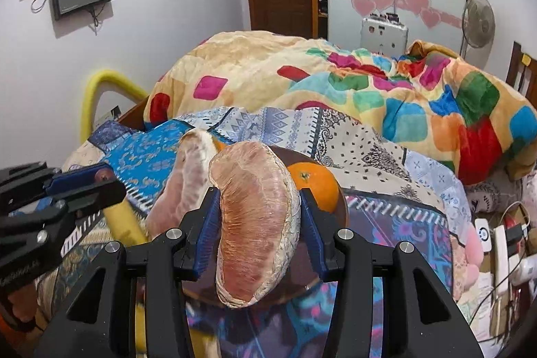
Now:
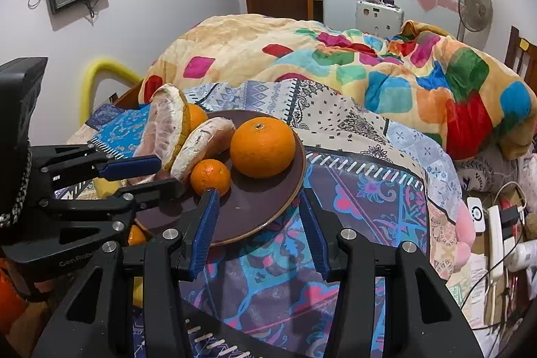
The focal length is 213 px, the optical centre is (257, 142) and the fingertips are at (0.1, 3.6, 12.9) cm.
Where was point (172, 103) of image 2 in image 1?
[204, 151]
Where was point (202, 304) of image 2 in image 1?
[251, 356]
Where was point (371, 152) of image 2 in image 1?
[404, 193]
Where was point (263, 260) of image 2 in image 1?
[311, 310]
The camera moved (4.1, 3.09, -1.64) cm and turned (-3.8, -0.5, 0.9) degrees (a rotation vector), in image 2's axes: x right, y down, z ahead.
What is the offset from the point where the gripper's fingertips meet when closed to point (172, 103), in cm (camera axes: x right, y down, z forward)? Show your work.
Same point in image 1: (204, 151)
Lens distortion: too large to triangulate
Estimated depth ≈ 19.6 cm
Right of the camera ≈ -8.4 cm
Down from the camera ≈ -3.9 cm
Offset = (right, down, depth) - fingertips = (-8.4, -3.9, 19.6) - (0.1, 3.6, 12.9) = (-8.5, -7.5, 6.7) cm
Would closing now pinch that exact spot? no
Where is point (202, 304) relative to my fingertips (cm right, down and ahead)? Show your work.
Same point in image 1: (251, 356)
Lens distortion: too large to triangulate
Estimated depth ≈ 12.3 cm
Right of the camera ≈ -4.2 cm
Down from the camera ≈ 12.2 cm
Offset = (right, down, depth) - fingertips = (-4.2, 12.2, 12.3) - (0.1, 3.6, 12.9) = (-4.3, 8.6, -0.6) cm
Would closing now pinch that exact spot? no
